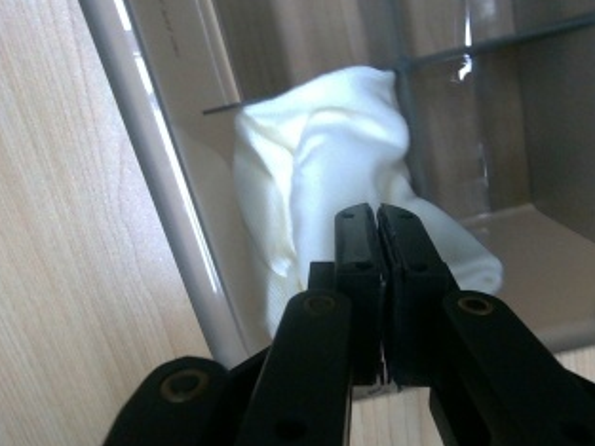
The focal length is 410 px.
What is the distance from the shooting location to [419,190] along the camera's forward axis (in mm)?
175

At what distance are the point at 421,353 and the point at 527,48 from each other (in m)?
0.135

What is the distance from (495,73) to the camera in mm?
160

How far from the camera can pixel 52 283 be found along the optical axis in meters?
0.190

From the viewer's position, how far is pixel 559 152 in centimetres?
14.9

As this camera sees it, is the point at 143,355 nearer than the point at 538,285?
No

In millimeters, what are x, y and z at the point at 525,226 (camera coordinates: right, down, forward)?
(94, 2, 163)

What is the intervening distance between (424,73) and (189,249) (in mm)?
118

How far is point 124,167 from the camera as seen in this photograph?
17.5cm

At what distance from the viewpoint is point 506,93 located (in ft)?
0.534

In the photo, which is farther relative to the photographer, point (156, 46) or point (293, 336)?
point (156, 46)

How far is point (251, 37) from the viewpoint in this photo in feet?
0.523

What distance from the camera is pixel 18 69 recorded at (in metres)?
0.165

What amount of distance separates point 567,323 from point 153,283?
0.161 meters

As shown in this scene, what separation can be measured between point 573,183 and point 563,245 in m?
0.024

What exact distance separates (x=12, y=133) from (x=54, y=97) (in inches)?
0.90

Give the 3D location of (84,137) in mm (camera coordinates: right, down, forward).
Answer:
(-85, -34, 172)

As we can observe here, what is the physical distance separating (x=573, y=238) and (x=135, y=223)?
175 mm

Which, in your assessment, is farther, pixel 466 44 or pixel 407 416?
pixel 407 416

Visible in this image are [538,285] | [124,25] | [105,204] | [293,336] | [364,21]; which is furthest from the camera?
[105,204]

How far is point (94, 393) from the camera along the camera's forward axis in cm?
20.7

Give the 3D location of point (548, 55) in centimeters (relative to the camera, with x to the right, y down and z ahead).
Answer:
(9.1, -6.1, 14.1)

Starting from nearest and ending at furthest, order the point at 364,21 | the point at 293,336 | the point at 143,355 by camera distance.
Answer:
the point at 293,336, the point at 364,21, the point at 143,355
